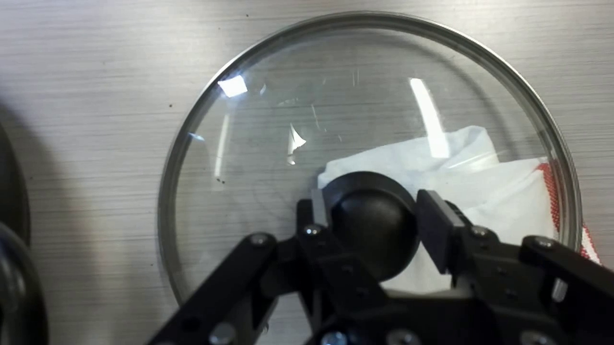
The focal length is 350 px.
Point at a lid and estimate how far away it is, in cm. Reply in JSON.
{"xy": [367, 91], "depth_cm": 22.8}
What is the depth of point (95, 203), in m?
0.232
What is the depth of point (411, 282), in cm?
21.1
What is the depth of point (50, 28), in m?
0.227
